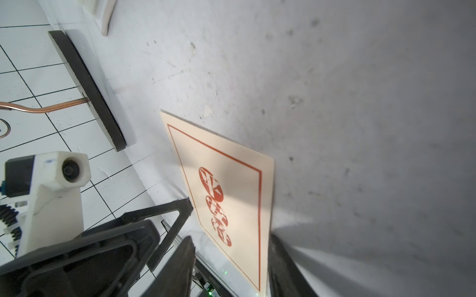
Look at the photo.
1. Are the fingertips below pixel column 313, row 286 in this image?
no
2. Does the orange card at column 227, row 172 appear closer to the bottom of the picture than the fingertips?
no
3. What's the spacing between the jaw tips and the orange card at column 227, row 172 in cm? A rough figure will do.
4 centimetres
